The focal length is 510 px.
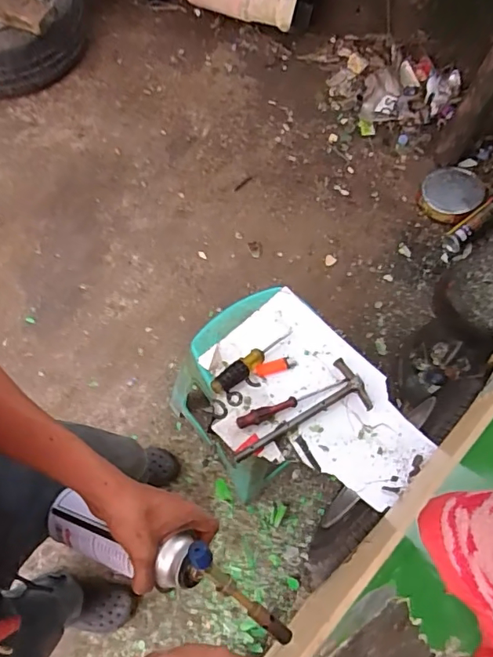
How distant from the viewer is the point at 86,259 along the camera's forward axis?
1.519 metres

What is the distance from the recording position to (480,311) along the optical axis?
52.44 inches

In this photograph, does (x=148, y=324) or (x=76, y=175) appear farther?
(x=76, y=175)

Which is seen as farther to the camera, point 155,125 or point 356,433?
point 155,125

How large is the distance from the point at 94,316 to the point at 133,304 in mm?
113

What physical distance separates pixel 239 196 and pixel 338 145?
1.244 ft

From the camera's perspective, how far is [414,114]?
1737mm

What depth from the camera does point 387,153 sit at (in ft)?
5.576

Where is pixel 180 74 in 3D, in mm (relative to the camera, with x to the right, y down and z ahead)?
(-225, -865, 1812)

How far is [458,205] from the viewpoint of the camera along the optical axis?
61.01 inches

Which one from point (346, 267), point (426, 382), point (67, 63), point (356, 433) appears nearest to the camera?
point (356, 433)

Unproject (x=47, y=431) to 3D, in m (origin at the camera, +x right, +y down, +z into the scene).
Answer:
(-0.168, 0.088, 0.426)

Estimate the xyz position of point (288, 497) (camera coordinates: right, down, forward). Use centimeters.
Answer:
(10.5, 42.7, 125.0)

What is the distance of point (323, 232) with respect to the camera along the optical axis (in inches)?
62.57

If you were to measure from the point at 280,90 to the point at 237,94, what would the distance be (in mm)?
148

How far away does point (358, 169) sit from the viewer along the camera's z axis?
168.0 centimetres

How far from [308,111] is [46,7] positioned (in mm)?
857

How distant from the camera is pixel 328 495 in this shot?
1.242m

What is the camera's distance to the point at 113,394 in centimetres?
135.3

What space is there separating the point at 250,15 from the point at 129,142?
61.7 centimetres

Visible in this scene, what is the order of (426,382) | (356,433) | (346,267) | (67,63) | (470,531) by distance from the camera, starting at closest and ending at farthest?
1. (470,531)
2. (356,433)
3. (426,382)
4. (346,267)
5. (67,63)

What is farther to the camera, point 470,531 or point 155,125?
point 155,125

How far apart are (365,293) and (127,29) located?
4.357 ft
